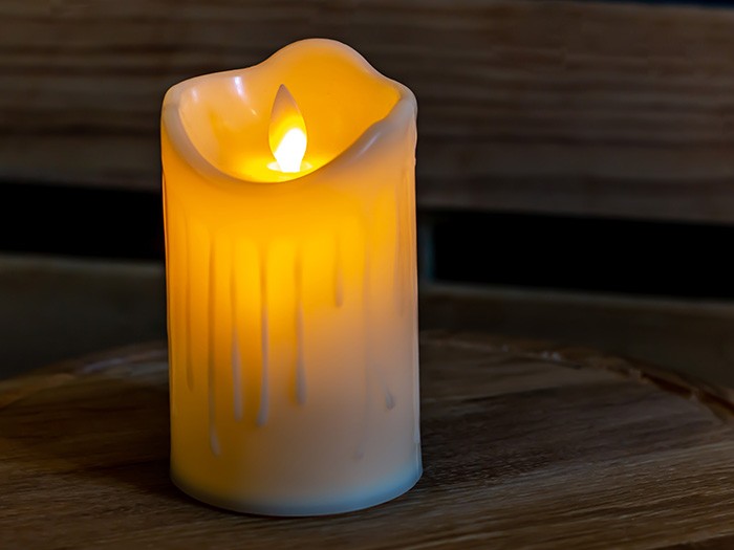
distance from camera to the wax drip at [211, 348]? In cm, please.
Relative to the camera, the wax drip at [211, 348] sits at a depth of 46.6 centimetres.

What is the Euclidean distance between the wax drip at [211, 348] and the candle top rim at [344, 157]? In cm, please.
Straight-line distance, the wax drip at [211, 348] to the candle top rim at [344, 157]: 7.0 centimetres.

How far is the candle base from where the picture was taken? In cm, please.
Looking through the camera, the candle base is about 46.4 centimetres away.

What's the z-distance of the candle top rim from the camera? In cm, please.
The camera depth at the candle top rim is 44.6 centimetres.

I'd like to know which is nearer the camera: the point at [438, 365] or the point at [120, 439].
Weighing the point at [438, 365] against the point at [120, 439] for camera distance, the nearer is the point at [120, 439].

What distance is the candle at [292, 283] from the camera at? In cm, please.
The camera depth at the candle at [292, 283] is 45.3 centimetres.

